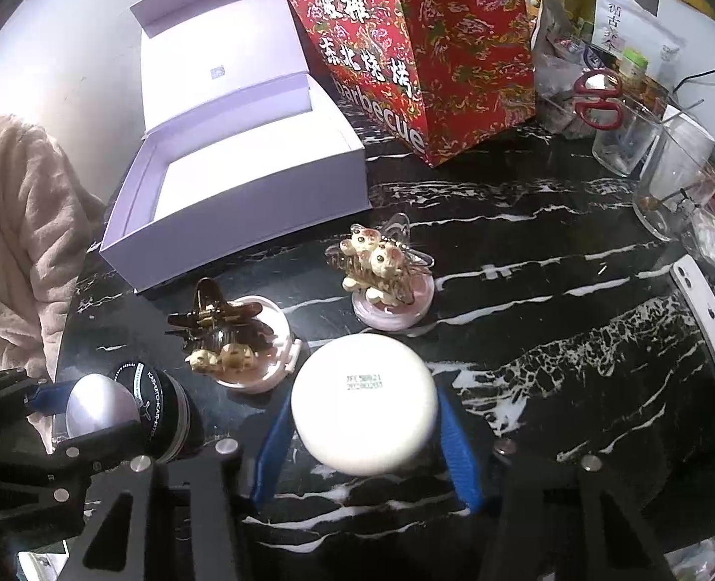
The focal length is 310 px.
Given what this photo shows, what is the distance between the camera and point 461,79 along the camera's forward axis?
0.22m

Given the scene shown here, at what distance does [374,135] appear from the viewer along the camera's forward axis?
0.31 meters

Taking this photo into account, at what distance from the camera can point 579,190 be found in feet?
0.82

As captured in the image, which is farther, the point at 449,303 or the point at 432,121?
the point at 432,121

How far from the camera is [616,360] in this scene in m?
0.16

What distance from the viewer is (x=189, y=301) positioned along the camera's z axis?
0.21 m

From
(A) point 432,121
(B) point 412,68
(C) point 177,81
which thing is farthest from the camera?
(C) point 177,81

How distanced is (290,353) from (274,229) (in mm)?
108

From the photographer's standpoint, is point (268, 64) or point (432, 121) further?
point (268, 64)

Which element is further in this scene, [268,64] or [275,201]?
[268,64]

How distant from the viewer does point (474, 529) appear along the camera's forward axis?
0.12 metres

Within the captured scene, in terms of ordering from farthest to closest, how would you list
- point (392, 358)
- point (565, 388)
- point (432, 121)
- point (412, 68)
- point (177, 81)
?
point (177, 81) > point (432, 121) > point (412, 68) > point (565, 388) > point (392, 358)

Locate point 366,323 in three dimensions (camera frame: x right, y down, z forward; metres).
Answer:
(0.006, 0.021, 0.191)

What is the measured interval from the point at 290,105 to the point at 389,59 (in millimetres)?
181

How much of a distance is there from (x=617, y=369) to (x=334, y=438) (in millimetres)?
202

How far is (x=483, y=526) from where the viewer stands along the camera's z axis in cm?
11.9

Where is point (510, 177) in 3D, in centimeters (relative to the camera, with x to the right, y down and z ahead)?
(14.9, -11.3, 26.0)

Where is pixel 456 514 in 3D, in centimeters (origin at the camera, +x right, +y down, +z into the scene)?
(5.3, 12.0, 12.6)

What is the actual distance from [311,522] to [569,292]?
0.23 metres

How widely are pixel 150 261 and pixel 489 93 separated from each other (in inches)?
13.42

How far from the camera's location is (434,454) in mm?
146

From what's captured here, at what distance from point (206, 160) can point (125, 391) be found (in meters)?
0.29

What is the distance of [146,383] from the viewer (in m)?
0.15
